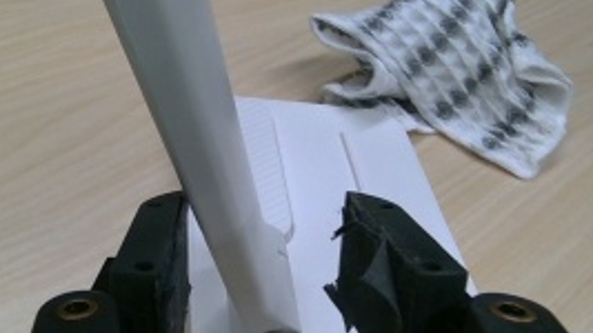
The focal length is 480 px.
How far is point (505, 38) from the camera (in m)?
0.284
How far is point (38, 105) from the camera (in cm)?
25.8
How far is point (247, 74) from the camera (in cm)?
29.8
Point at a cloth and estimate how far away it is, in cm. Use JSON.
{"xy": [449, 65], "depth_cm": 27.7}
